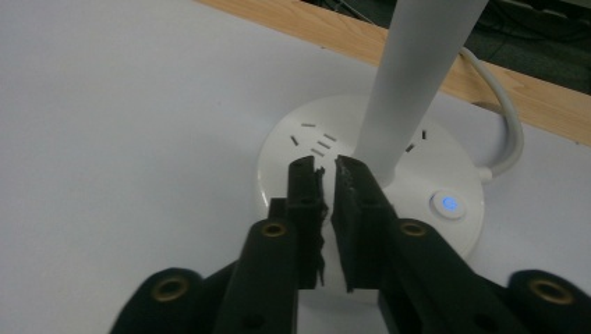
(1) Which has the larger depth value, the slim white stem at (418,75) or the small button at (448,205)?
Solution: The small button
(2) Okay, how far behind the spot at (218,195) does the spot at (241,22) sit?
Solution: 10.5 cm
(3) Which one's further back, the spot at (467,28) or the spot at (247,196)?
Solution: The spot at (247,196)
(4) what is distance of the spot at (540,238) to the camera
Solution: 17.3 cm
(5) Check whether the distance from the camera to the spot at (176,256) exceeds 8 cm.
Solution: Yes
